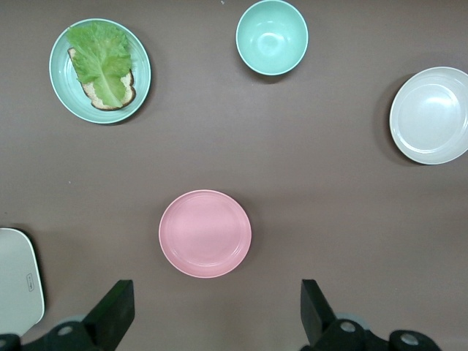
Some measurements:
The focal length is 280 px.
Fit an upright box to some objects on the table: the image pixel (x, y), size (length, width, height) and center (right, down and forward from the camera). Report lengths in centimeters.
- mint green plate: [66, 85], [19.8, 19.7, 1.9], [-26.7, -20.7, 57.2] cm
- pink plate: [203, 233], [19.2, 19.0, 1.9], [-6.2, 12.8, 61.7] cm

